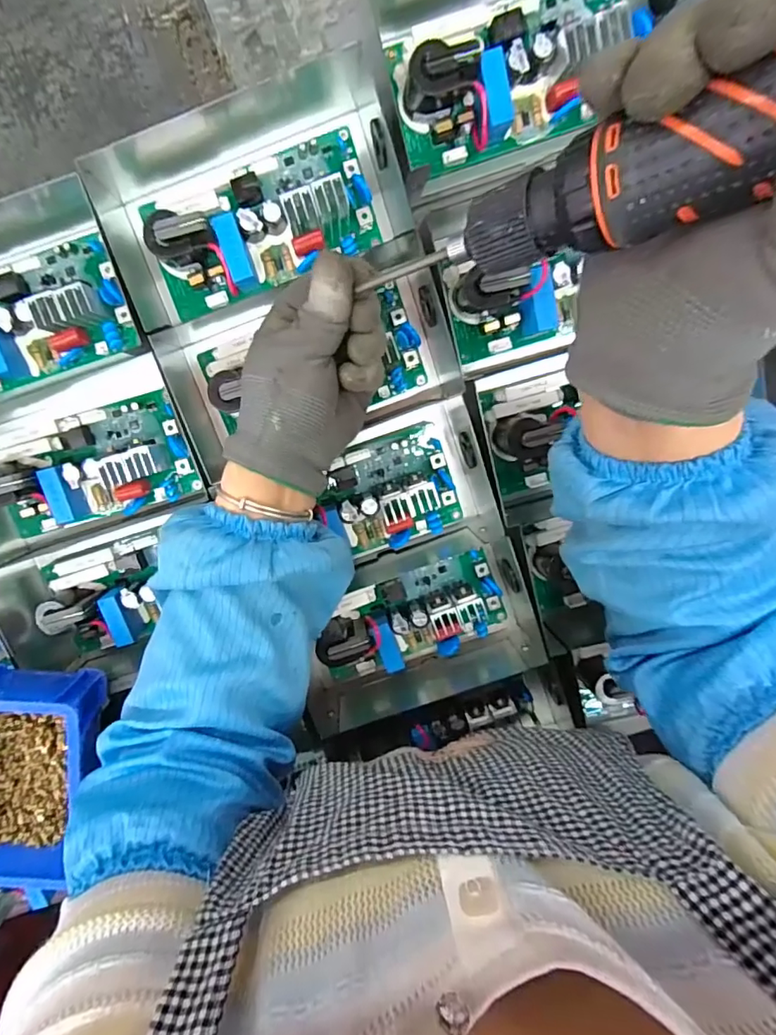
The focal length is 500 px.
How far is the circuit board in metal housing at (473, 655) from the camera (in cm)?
41.5
